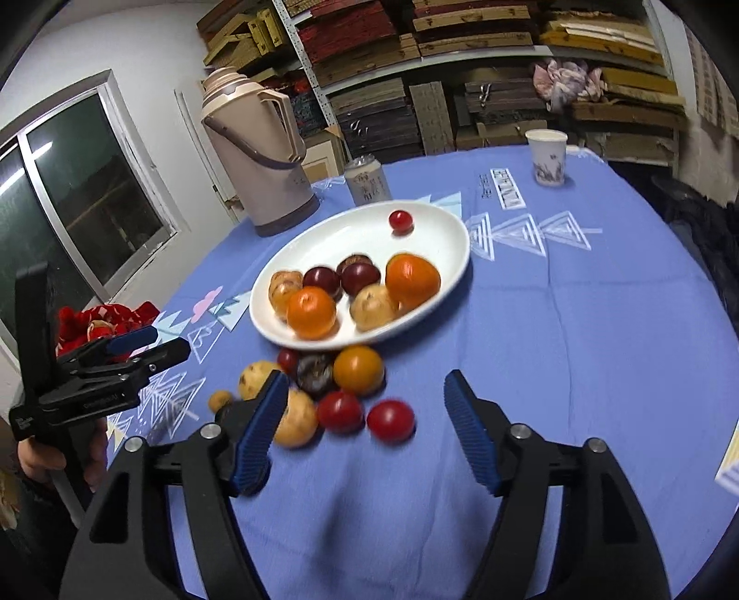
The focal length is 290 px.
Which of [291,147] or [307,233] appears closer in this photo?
[307,233]

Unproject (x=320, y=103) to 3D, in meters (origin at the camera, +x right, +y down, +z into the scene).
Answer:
(-0.236, -1.050, 1.206)

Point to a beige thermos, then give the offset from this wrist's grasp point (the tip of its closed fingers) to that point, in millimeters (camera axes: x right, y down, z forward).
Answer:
[258,152], offset (-193, -310, 306)

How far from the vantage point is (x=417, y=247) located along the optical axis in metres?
0.332

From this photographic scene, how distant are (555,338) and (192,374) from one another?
40.1cm

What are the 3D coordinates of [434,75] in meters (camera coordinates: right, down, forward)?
(0.328, -1.086, 0.995)

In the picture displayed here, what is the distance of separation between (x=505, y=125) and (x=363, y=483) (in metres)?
1.421

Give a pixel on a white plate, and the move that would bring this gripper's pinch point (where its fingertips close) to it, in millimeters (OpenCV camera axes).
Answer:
[443, 240], offset (89, -109, 182)

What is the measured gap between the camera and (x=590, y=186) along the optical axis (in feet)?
1.049

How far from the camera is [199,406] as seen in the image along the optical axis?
0.864ft

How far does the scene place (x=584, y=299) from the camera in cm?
20.1

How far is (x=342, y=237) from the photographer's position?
15.88 inches

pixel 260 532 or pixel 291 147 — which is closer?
pixel 260 532

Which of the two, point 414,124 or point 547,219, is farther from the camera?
point 414,124

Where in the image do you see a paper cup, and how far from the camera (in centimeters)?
[547, 156], 32.6 centimeters

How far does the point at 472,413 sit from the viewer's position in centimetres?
8.4

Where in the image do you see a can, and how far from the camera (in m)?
(367, 181), 0.423 m

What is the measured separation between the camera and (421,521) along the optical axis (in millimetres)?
132

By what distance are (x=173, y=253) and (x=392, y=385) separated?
1478 mm

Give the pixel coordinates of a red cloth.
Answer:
(106, 323)

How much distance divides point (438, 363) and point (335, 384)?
84 millimetres

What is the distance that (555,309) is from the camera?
208 millimetres
